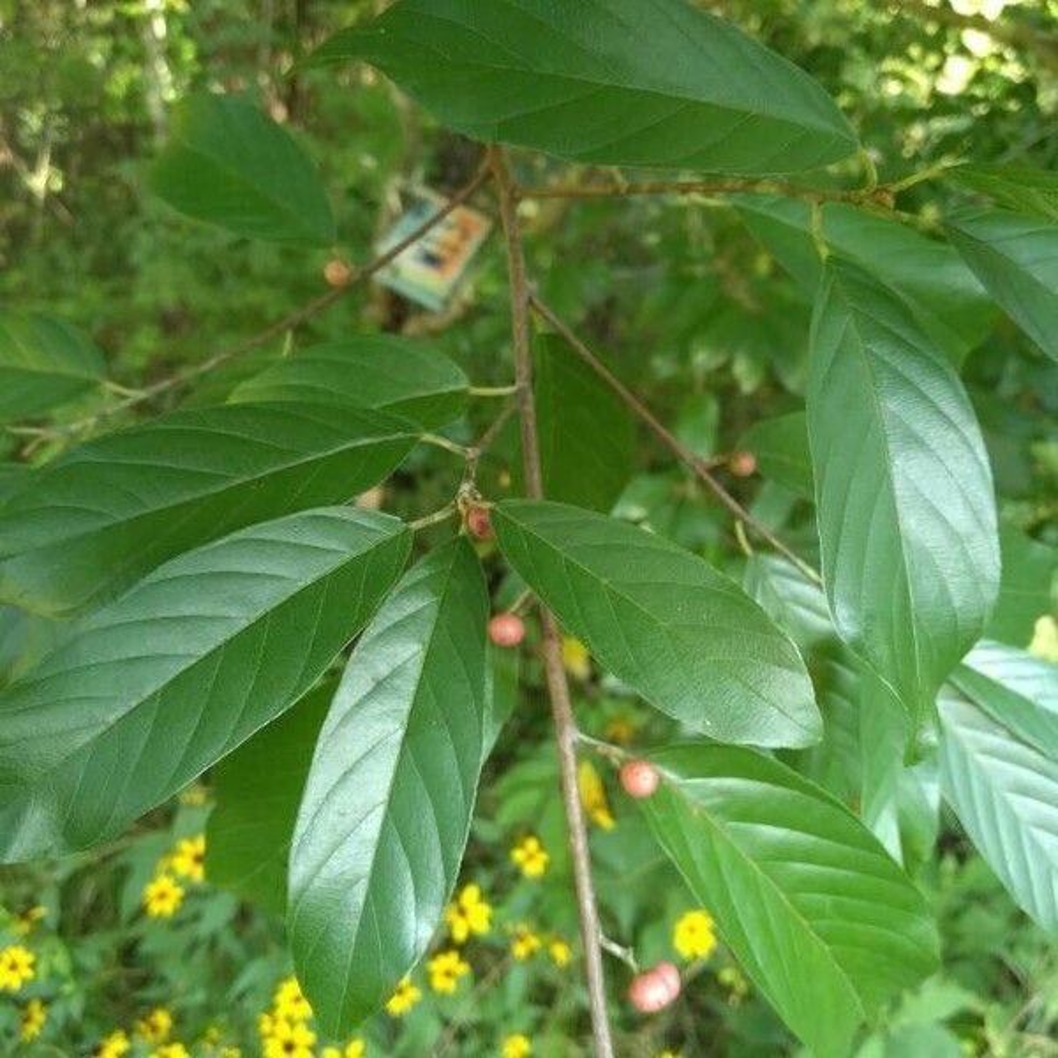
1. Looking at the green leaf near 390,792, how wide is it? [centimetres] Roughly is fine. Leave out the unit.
3
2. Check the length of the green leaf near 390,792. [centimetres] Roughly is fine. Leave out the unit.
9
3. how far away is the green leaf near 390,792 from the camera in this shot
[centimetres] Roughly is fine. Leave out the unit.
30
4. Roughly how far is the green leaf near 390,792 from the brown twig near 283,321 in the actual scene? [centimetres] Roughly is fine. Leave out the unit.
15
